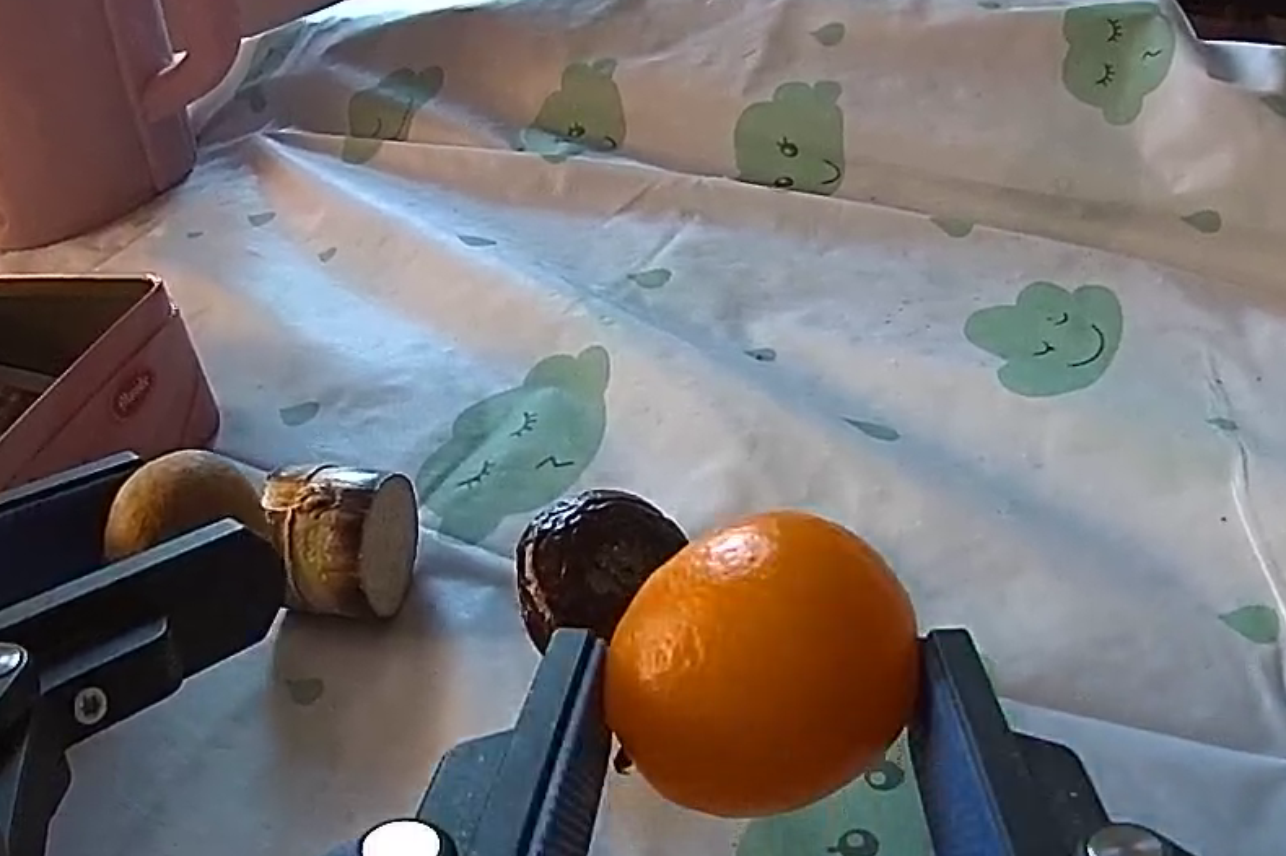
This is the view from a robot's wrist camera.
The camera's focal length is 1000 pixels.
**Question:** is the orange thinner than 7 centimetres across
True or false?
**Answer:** True

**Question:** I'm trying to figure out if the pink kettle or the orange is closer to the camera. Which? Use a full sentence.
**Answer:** In the depth comparison of the pink kettle and the orange, the closer one is the orange.

